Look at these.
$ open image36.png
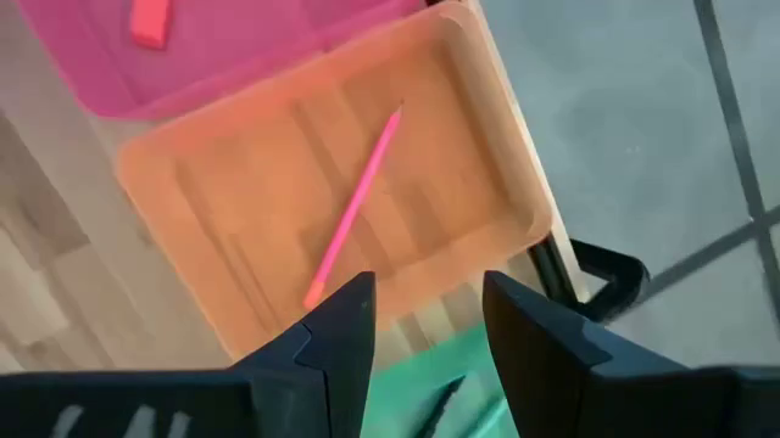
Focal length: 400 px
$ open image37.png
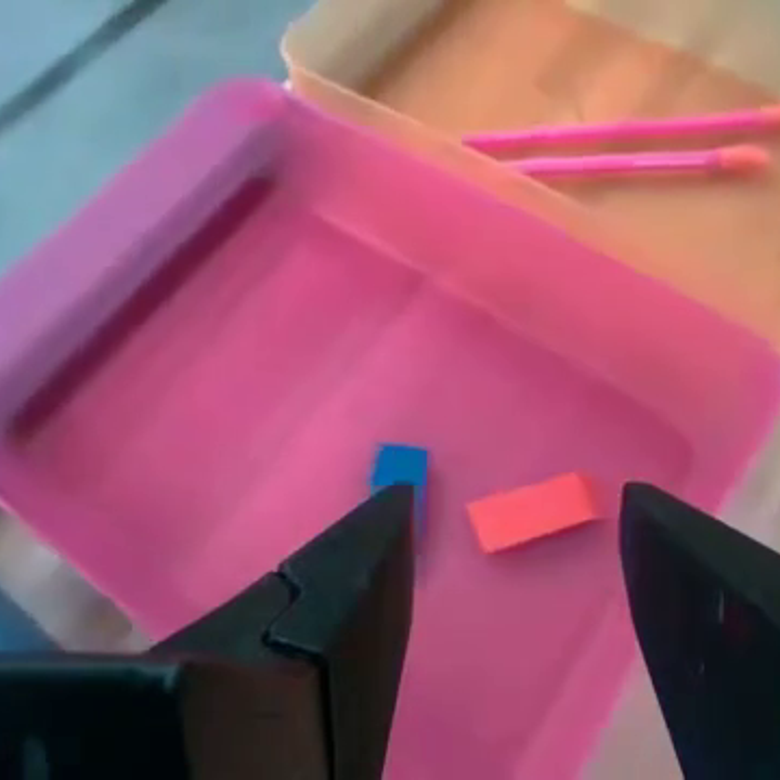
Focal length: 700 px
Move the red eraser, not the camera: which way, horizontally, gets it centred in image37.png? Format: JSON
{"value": "left"}
